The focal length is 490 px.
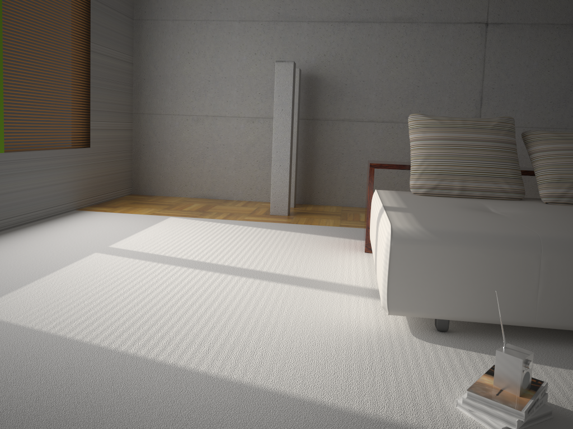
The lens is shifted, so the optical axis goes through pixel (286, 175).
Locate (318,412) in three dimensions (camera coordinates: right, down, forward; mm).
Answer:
(109, 808, 1680)

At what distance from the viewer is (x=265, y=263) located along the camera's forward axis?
3.50 metres

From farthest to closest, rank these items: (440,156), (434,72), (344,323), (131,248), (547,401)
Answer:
(434,72)
(131,248)
(440,156)
(344,323)
(547,401)

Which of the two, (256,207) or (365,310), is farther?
(256,207)

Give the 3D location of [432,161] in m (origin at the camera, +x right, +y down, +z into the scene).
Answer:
(1.05, -0.10, 3.56)

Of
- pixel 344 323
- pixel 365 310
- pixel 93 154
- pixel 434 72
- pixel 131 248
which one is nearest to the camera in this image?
pixel 344 323

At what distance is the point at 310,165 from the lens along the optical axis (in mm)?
6339

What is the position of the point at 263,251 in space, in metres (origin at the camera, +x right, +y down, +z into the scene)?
(-0.18, 0.60, 3.86)

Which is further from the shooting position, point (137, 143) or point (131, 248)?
point (137, 143)

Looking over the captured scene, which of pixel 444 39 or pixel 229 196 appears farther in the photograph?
pixel 229 196

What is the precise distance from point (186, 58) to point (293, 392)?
17.5ft

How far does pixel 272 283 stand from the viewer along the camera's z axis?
306 cm

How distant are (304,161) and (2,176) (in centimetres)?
342

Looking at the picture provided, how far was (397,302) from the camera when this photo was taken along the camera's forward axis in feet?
7.65

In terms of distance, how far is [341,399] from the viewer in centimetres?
177

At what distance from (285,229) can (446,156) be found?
5.81 feet

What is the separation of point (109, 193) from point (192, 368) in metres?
4.52

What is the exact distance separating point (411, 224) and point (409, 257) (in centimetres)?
18

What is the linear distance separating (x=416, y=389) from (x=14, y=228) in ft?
12.5

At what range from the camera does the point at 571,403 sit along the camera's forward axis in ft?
5.91

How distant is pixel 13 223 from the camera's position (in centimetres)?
435

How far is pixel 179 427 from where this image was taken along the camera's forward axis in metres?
1.57

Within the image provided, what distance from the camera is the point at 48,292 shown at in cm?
274
